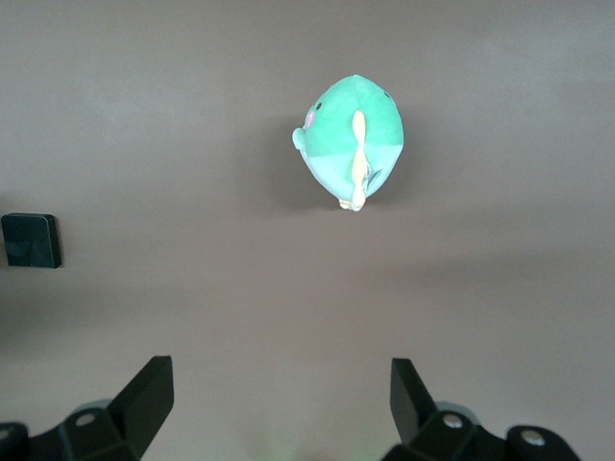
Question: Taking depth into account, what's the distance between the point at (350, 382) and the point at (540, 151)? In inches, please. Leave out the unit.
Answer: 18.3

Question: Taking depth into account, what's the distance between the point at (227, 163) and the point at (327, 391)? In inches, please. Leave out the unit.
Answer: 16.1

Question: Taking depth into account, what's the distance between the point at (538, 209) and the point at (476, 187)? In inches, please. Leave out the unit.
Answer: 4.0

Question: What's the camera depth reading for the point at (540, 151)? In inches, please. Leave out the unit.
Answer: 20.8

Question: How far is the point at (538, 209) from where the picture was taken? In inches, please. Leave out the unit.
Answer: 21.6

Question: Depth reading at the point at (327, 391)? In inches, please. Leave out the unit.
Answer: 24.8

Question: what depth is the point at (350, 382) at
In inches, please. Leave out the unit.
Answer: 24.6

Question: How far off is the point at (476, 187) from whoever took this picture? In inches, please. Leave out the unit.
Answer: 21.4

